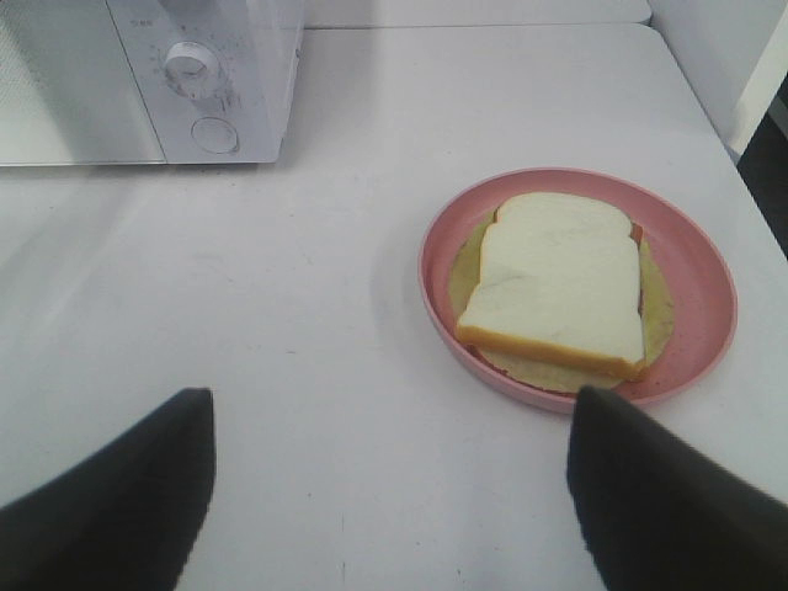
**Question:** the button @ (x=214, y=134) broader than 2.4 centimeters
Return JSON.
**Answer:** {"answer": true}

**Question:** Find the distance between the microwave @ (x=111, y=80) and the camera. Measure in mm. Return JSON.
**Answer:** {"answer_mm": 457}

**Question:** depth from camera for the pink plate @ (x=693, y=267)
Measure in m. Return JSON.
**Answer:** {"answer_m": 0.443}

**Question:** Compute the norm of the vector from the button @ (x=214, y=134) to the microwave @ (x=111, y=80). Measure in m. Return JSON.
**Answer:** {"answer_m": 0.081}

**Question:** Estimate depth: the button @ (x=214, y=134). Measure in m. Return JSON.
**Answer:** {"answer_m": 0.494}

